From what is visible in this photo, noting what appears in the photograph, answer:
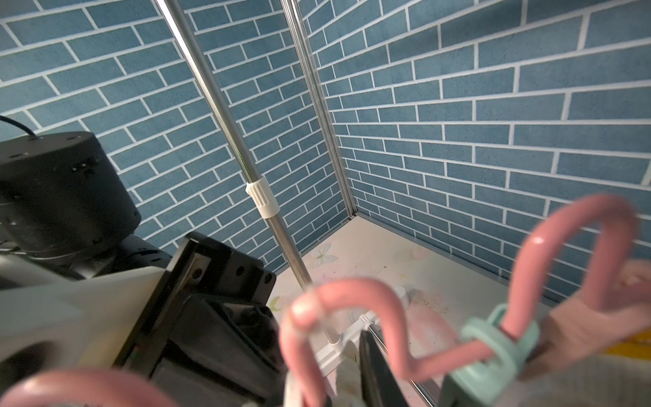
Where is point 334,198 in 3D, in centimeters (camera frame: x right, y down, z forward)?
(2.5, -4.6, 92.9)

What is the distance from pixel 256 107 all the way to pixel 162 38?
24.3 cm

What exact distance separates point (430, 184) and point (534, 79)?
0.279 metres

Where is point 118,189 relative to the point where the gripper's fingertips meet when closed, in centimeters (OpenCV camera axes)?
(-12.7, -6.3, 4.2)

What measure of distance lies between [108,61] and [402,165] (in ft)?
2.349

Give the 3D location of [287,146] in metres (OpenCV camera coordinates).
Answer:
(-0.138, -0.200, 0.764)

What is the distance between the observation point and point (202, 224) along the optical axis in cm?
68.2

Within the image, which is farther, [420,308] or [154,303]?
[420,308]

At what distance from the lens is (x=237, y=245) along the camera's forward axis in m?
0.758

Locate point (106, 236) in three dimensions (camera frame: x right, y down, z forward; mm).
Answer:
(-135, 14, 138)

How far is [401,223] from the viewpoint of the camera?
76.0cm

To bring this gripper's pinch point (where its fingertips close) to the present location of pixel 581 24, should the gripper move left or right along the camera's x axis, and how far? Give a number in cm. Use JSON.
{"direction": "right", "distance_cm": 30.2}

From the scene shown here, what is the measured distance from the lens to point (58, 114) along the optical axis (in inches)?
18.69

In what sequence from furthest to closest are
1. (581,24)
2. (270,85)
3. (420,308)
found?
(270,85)
(420,308)
(581,24)

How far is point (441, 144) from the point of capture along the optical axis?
499 millimetres

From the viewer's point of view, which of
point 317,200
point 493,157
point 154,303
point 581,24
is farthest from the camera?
point 317,200

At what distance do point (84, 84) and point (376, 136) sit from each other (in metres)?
0.676

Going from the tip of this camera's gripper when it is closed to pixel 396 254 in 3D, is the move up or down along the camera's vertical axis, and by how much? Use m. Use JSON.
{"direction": "down", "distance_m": 0.071}

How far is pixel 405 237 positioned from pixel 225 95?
66.3 centimetres

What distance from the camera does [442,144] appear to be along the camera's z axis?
49.9cm

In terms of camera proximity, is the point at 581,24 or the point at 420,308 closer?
the point at 581,24

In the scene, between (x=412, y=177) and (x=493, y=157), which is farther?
(x=412, y=177)

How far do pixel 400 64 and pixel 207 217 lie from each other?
636 mm

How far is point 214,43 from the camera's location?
0.588 metres

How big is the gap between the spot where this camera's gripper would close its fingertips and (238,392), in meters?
0.051

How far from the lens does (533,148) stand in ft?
1.220

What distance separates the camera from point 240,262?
0.141 meters
